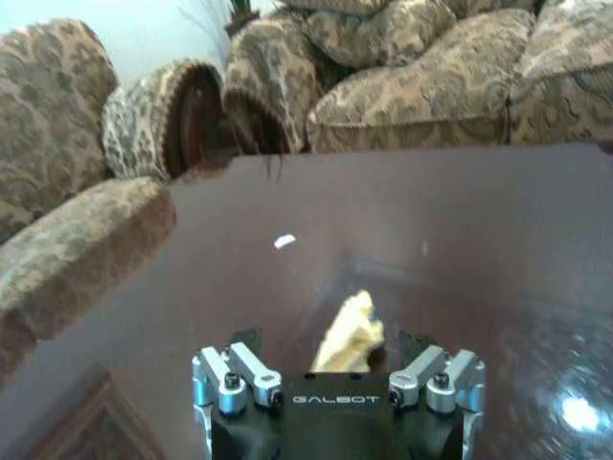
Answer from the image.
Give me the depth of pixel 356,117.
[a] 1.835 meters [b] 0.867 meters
b
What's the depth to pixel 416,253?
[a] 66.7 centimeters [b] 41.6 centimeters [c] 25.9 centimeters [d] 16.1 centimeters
c
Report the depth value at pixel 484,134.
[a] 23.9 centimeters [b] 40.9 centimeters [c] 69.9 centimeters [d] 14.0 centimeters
c
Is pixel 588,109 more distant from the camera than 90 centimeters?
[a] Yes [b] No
b
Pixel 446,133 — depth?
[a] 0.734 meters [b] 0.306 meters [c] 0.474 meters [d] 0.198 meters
a
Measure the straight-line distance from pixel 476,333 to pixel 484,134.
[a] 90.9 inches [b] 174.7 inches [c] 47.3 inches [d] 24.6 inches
d
